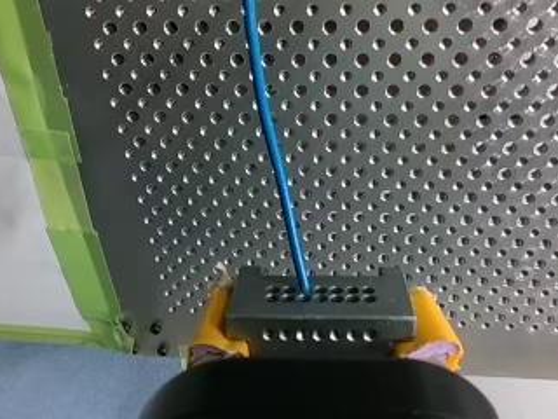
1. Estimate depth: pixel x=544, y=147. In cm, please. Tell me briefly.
Around 34.7 centimetres.
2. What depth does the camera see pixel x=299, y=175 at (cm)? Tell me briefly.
I'd say 38.6 centimetres.
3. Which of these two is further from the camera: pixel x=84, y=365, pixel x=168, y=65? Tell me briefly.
Pixel x=84, y=365 lies farther out.
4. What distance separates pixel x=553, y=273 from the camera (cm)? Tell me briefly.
It's roughly 40.0 centimetres from the lens.
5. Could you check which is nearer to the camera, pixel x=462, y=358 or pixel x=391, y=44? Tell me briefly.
That's pixel x=391, y=44.
